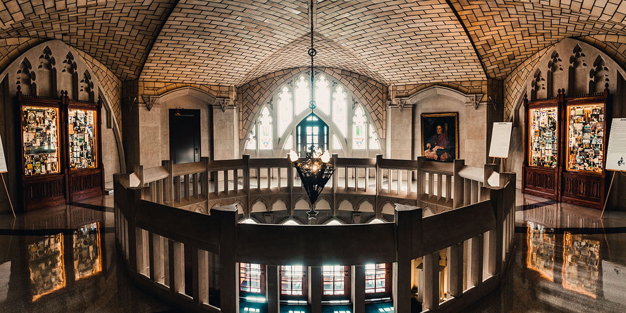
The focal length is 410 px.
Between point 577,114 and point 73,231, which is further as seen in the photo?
point 577,114

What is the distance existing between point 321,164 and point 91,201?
5.19m

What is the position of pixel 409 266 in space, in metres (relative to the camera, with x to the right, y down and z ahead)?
(0.65, 0.75, 2.78)

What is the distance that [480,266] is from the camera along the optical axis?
3.34 meters

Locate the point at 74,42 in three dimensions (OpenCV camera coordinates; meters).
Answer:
(-4.89, -2.34, 8.42)

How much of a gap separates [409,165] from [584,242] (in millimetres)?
3252

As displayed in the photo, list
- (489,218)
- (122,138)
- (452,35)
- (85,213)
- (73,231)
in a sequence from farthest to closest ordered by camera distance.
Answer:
(122,138)
(452,35)
(85,213)
(73,231)
(489,218)

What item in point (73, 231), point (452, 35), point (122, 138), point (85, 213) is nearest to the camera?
point (73, 231)

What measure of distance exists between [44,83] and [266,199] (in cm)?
492

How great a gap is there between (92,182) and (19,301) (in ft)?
20.1

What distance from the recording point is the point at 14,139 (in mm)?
7422

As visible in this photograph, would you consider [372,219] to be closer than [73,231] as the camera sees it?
No

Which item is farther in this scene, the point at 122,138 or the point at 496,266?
the point at 122,138

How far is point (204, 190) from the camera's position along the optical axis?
7.78 metres

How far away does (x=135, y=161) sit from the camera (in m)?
10.3

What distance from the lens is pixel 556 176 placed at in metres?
8.49

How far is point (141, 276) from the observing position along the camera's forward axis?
358 cm

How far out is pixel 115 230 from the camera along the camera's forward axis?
552cm

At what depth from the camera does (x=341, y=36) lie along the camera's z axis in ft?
31.7

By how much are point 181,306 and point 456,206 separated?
15.8ft

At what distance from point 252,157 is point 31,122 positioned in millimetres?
6399

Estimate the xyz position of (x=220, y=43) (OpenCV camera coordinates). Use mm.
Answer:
(-2107, -2584, 9391)

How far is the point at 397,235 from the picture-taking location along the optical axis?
2.74 m
